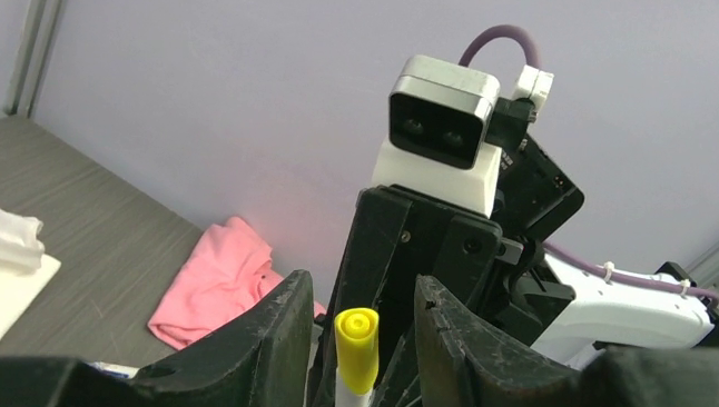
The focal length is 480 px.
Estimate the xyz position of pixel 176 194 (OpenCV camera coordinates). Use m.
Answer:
(-0.306, -0.015, 0.809)

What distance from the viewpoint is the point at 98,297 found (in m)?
0.594

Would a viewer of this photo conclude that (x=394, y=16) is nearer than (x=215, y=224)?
Yes

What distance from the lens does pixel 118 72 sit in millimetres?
750

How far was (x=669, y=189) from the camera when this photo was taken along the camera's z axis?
67.6 cm

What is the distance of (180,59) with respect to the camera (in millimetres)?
725

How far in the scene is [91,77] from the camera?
0.759 m

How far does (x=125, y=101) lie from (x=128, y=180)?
0.126 meters

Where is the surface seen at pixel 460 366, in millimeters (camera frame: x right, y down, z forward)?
(16, 26, 75)

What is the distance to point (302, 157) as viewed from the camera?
755 millimetres

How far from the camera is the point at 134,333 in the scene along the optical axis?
1.915 ft

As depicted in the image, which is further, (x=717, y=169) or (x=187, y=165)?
(x=187, y=165)

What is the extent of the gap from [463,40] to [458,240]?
1.684ft

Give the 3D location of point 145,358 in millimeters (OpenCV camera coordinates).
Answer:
(-254, 184, 565)

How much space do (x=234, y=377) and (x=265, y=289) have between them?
698 millimetres

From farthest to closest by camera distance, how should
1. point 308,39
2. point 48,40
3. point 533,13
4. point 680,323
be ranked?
point 48,40 → point 308,39 → point 533,13 → point 680,323

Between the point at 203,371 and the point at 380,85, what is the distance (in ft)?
2.142

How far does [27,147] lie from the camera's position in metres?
0.720

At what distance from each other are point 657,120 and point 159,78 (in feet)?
2.358

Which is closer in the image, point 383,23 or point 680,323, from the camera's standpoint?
point 680,323

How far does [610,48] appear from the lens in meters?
0.620

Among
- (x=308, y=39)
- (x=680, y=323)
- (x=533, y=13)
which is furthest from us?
(x=308, y=39)

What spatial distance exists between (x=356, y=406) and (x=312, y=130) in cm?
61.0
